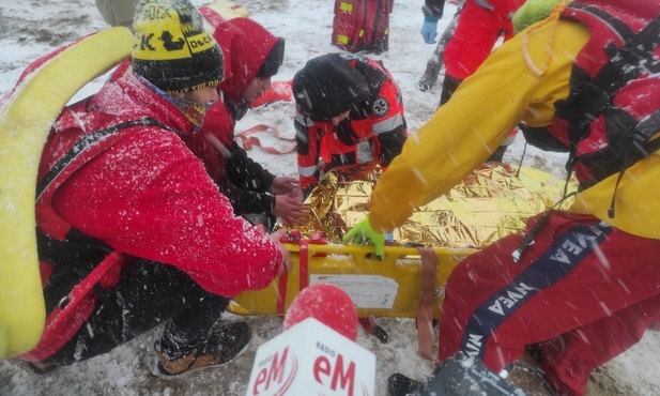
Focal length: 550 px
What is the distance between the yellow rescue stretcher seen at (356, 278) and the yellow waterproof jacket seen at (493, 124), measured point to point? Approximately 2.6 ft.
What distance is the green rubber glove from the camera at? The green rubber glove sits about 6.4 ft away.
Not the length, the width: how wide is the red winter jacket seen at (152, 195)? Maybe 2.1 ft.
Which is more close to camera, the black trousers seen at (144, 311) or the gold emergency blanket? It looks like the black trousers is nearer.
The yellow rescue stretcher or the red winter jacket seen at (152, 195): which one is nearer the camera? The red winter jacket is nearer the lens.
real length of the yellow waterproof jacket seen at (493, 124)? Around 2.2 ft, longest side.
